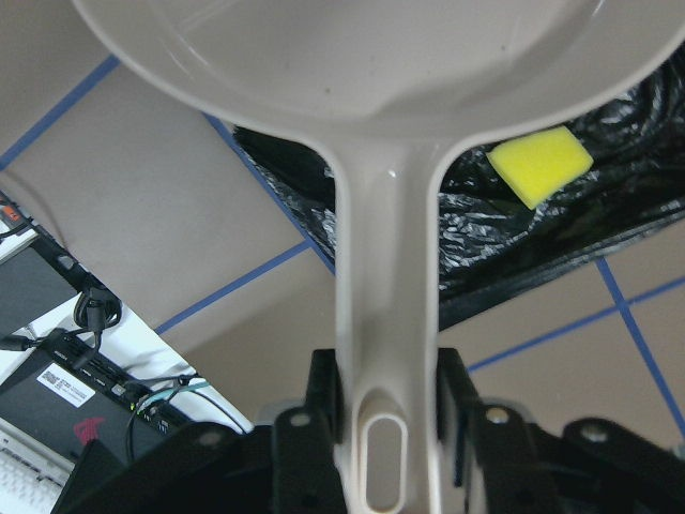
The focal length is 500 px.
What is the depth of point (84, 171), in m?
0.499
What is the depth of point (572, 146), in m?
0.388
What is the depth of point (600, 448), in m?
0.099
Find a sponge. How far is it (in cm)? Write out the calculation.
Pixel: (536, 163)
Endpoints: (507, 183), (573, 136)
Span in the image = √((573 - 507)² + (183 - 136)²) = 81 px
True span ≈ 6.0 cm
Depth = focal length × true span / span in the image = 500 × 6.0 / 81 = 37.0 cm
